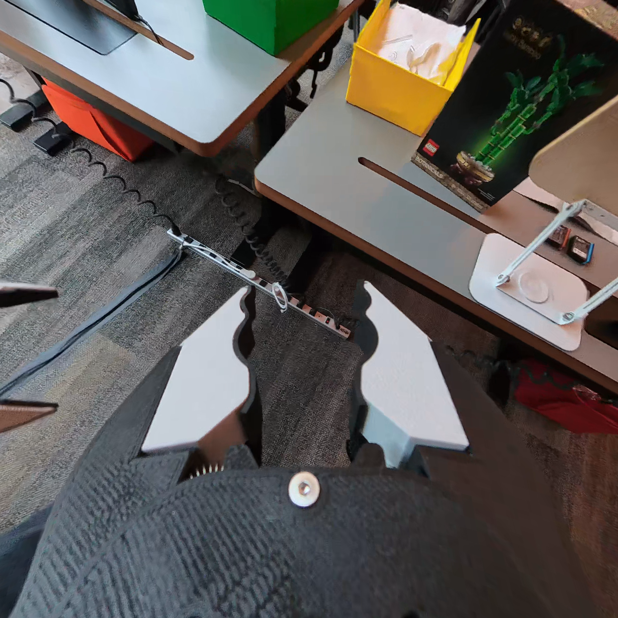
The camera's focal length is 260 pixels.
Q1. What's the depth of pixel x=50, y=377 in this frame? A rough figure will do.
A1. roughly 94 cm

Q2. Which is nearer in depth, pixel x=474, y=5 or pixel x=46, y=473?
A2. pixel x=46, y=473

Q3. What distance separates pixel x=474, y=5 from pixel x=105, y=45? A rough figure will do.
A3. roughly 165 cm

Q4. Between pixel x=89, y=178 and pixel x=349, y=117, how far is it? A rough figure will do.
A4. roughly 128 cm

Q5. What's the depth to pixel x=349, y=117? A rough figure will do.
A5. roughly 56 cm

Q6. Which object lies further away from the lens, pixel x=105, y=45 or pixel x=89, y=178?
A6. pixel x=89, y=178

